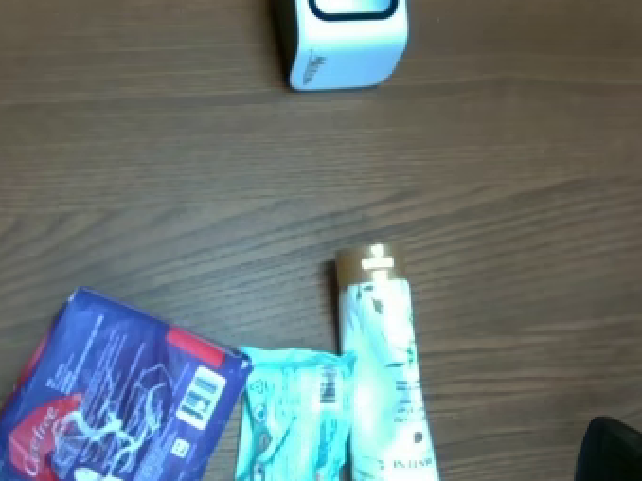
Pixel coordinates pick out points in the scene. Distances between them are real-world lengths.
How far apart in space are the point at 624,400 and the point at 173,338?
0.36 m

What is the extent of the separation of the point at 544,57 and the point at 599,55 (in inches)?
2.39

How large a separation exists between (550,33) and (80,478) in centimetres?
55.0

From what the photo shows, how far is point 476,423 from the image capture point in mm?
467

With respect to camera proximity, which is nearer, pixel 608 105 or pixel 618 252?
pixel 618 252

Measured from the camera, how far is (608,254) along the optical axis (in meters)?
0.55

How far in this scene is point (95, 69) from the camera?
0.46 metres

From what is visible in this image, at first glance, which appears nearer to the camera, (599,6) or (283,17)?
(283,17)

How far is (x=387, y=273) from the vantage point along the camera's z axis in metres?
0.43

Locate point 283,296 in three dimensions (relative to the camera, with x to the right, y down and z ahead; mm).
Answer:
(-29, 41, 450)

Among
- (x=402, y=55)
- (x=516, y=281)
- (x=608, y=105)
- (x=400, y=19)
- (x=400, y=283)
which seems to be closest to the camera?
(x=400, y=283)

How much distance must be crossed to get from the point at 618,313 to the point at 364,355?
0.782 feet

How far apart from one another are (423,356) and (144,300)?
0.683 feet

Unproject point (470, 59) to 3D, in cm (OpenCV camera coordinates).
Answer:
(13.1, -16.1, 56.7)

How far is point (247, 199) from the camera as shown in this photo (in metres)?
0.46

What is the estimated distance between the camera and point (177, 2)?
497mm

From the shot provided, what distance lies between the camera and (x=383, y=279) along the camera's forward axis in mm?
428

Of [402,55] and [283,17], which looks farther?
[402,55]

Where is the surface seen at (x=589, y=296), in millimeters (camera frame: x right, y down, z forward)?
(215, 45, 528)

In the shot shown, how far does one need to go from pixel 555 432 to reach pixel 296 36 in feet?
1.16

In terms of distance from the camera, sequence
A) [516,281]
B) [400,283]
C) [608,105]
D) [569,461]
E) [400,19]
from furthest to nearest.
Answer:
[608,105] → [516,281] → [400,19] → [400,283] → [569,461]

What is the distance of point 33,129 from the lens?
430mm

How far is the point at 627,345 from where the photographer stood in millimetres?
525
